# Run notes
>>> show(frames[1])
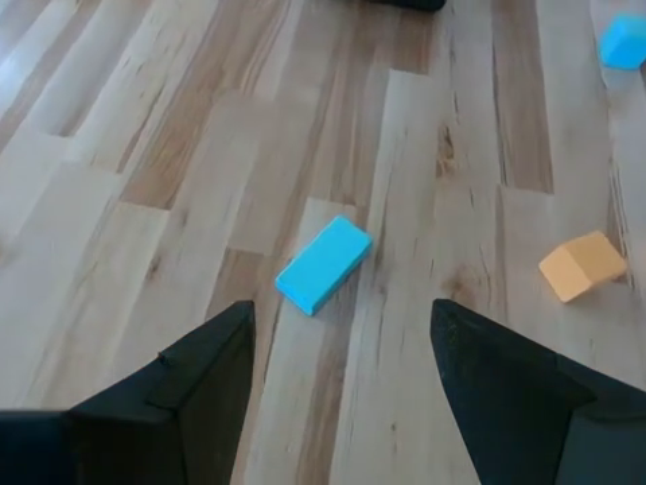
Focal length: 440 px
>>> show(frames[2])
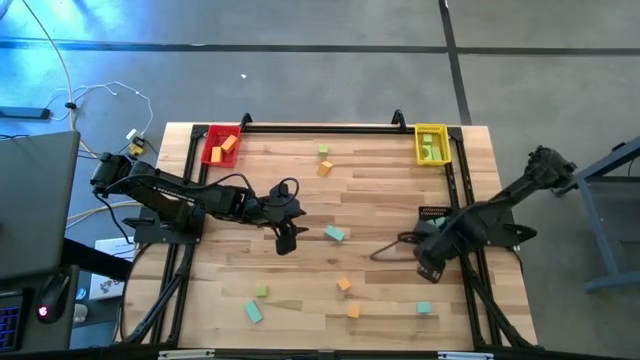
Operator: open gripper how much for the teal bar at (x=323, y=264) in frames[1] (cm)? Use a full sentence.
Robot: Side to side, the width of the teal bar at (x=323, y=264) in frames[1] is about 3.2 centimetres.
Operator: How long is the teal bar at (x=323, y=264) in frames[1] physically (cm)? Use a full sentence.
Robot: Tip to tip, the teal bar at (x=323, y=264) in frames[1] measures about 6.3 centimetres.
